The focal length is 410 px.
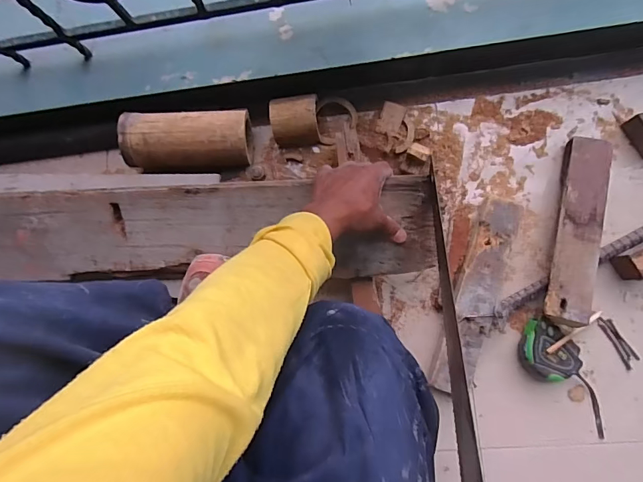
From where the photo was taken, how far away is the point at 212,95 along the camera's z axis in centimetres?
67.8

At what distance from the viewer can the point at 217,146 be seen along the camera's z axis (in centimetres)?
63.0

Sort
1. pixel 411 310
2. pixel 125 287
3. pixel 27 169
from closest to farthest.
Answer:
pixel 125 287
pixel 411 310
pixel 27 169

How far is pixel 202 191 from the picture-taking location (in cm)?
56.6

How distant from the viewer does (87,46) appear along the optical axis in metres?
0.669

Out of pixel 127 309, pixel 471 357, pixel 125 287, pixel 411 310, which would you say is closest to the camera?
pixel 127 309

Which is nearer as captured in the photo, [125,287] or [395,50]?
[125,287]

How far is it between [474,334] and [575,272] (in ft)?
0.532

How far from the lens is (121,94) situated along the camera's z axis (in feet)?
2.190

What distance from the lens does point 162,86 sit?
65.8 centimetres

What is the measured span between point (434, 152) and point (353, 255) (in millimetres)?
242

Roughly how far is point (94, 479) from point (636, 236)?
715 mm

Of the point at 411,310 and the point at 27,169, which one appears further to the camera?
the point at 27,169

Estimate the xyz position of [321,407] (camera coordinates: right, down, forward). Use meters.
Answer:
(0.000, 0.153, 0.374)

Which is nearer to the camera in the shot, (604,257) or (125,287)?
(125,287)

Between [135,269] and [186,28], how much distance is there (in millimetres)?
396

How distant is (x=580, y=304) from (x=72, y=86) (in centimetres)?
87.0

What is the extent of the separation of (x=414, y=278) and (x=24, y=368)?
0.532 m

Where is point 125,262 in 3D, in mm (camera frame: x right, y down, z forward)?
(-301, 33, 623)

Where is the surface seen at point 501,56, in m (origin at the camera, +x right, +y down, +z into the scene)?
(0.287, -0.295, 0.645)

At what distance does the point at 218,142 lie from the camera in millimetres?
629

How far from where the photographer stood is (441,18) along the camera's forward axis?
61.0 cm

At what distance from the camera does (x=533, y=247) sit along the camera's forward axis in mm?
633
